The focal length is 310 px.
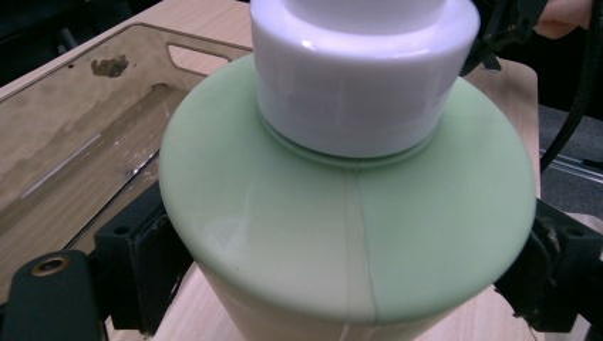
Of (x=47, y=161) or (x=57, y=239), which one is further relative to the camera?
(x=47, y=161)

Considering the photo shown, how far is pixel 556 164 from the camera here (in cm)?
110.0

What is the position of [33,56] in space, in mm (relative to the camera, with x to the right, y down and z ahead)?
(-1212, -519, 1386)

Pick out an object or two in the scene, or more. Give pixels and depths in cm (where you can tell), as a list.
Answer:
- tray (86, 142): 31.3 cm
- bottle (349, 228)

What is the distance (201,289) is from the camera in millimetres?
224

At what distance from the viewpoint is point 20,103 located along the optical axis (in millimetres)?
252

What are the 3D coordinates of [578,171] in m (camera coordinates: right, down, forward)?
(0.964, 0.001, 1.067)

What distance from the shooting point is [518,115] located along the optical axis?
0.36m

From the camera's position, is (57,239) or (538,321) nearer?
(538,321)

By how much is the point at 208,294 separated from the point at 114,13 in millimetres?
1564

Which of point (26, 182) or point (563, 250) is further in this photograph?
point (26, 182)

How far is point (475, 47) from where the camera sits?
0.32 m

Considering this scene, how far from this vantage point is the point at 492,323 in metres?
0.21

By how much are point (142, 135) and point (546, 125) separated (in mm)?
1373

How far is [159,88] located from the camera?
374 millimetres

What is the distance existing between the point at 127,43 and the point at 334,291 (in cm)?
36.2

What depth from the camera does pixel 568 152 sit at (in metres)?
1.12

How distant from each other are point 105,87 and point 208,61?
0.445 ft
